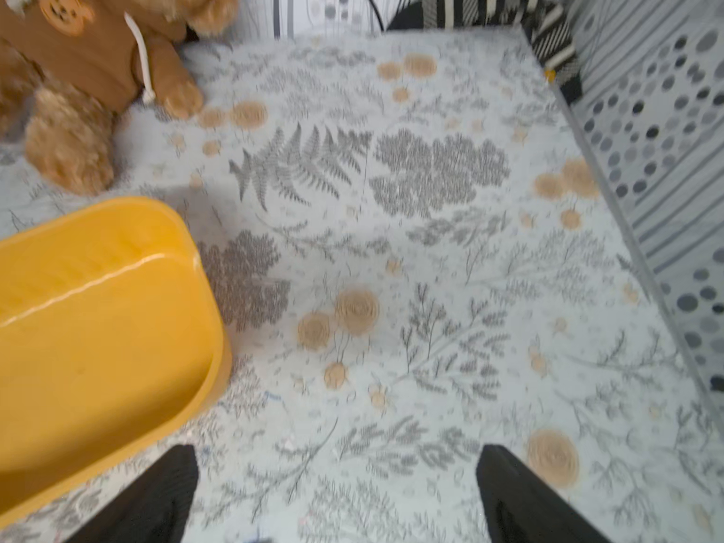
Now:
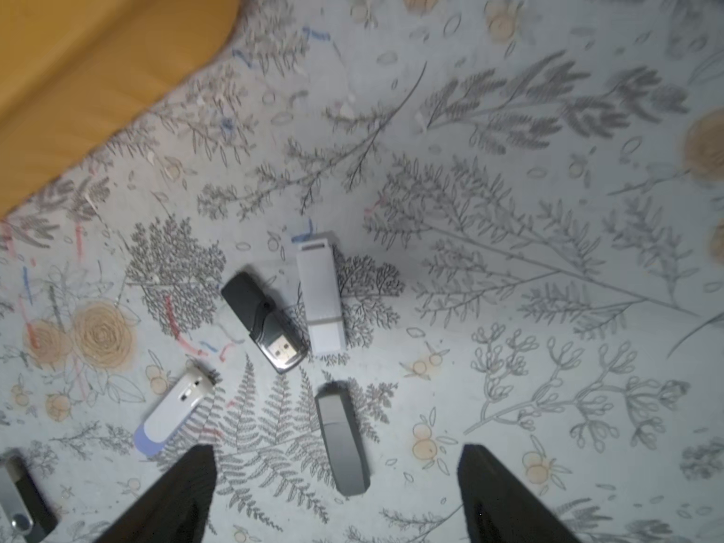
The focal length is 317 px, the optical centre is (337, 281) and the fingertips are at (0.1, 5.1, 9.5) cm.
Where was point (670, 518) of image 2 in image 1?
out of view
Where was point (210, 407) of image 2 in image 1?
out of view
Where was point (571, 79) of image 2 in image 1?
[419, 432]
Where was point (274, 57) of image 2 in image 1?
[245, 408]
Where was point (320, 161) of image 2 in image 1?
[269, 480]
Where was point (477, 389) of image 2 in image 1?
out of view
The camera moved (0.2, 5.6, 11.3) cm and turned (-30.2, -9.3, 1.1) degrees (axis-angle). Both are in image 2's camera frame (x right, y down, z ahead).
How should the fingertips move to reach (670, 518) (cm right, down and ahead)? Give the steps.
Match in image 1: out of view, so can't triangulate
Estimated depth ≈ 15.9 cm
Right of the camera ≈ 16.8 cm
Down from the camera ≈ 11.1 cm
From the fingertips = (right, down, depth) − fingertips = (16.8, 11.1, 15.9) − (0.1, 5.1, 9.5) = (16.7, 6.0, 6.4) cm
Between the fingers? no
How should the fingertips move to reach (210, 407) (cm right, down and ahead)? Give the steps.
Match in image 1: out of view, so can't triangulate
Estimated depth ≈ 18.4 cm
Right of the camera ≈ -7.3 cm
Down from the camera ≈ 6.9 cm
From the fingertips = (right, down, depth) − fingertips = (-7.3, 6.9, 18.4) − (0.1, 5.1, 9.5) = (-7.4, 1.8, 8.9) cm
Between the fingers? no
